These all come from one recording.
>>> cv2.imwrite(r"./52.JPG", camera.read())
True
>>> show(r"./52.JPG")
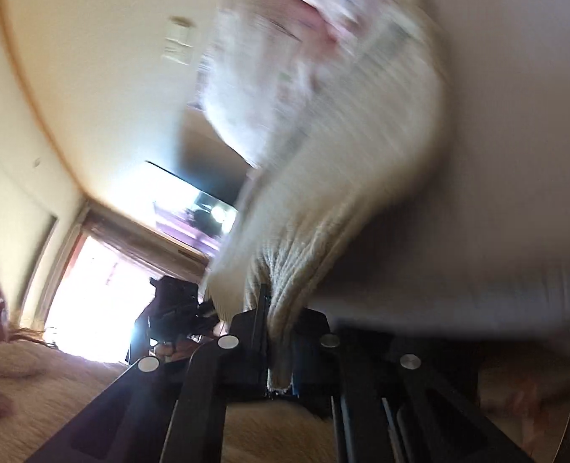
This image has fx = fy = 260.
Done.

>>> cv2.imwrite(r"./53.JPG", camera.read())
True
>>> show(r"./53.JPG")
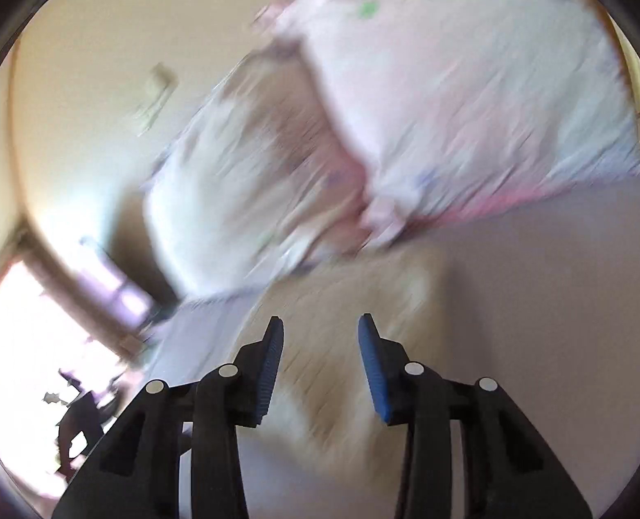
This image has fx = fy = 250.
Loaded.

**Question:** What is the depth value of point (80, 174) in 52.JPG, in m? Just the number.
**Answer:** 2.21

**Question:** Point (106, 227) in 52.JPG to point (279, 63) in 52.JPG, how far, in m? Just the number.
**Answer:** 3.47

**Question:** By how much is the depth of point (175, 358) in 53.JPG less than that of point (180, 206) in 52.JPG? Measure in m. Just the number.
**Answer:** 0.99

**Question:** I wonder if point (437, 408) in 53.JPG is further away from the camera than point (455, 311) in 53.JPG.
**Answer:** No.

